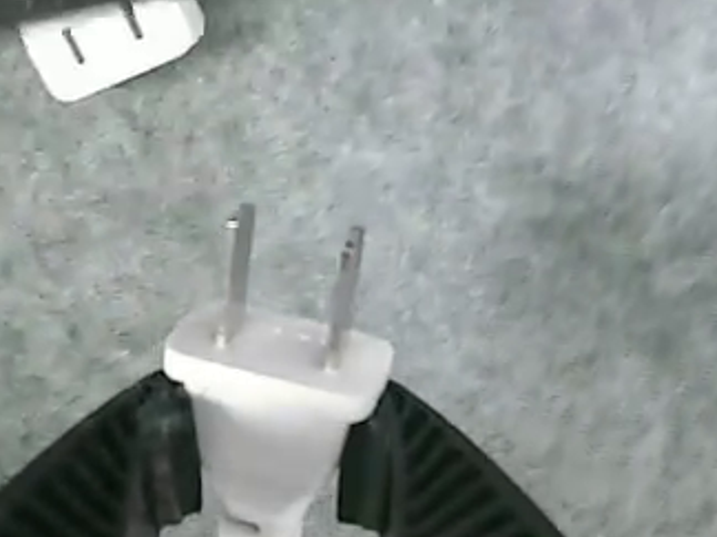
### Find the distance between the spot at <534, 480> and the camera.
The spot at <534, 480> appears at a camera distance of 264 millimetres.

### what is distance of the small white rectangular outlet socket @ <113, 47> to the camera
From the viewpoint of this photo, the small white rectangular outlet socket @ <113, 47> is 188 millimetres away.

### Determine whether the spot at <186, 438> is positioned farther from the camera than the spot at <567, 118>. Return a boolean.
False

### So how far is the small white rectangular outlet socket @ <113, 47> from the spot at <534, 480>?
The segment joining the small white rectangular outlet socket @ <113, 47> and the spot at <534, 480> has a length of 153 millimetres.

### For the spot at <474, 527> and the spot at <206, 268>, which is farther from the camera?
Of the two, the spot at <474, 527> and the spot at <206, 268>, the farther is the spot at <206, 268>.

